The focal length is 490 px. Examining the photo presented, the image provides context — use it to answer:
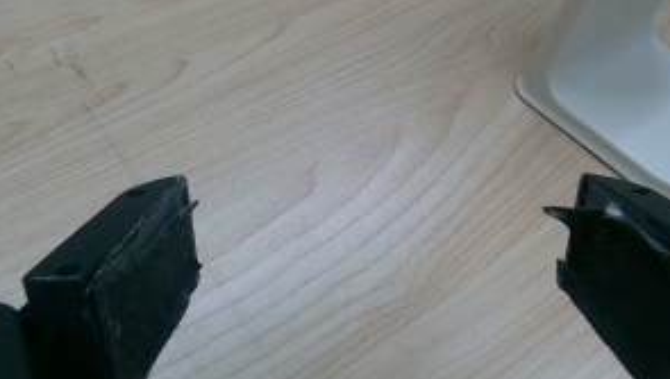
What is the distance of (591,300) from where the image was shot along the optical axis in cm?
9.4

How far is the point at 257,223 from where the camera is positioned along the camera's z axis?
207 millimetres

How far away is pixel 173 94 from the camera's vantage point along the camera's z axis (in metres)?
0.250

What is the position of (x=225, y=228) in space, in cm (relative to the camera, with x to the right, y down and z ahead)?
(-4.5, 1.6, 20.5)

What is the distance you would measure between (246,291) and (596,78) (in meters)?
0.214

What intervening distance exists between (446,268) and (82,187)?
157 mm

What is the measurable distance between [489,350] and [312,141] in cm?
12.2

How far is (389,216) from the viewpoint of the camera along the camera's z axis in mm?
214

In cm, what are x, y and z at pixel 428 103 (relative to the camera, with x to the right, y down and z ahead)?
(4.9, -4.5, 26.1)

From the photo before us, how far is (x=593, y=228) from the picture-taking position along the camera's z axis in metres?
0.092

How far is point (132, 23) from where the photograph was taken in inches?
11.09

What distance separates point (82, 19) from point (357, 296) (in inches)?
8.64

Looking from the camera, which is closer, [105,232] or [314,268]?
[105,232]

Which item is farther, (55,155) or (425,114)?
(425,114)

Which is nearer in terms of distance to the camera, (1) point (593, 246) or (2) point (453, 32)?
(1) point (593, 246)

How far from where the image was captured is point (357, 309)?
0.612 feet

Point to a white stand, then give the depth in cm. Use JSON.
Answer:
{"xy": [657, 103], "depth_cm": 25.8}

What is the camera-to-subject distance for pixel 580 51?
0.249 m
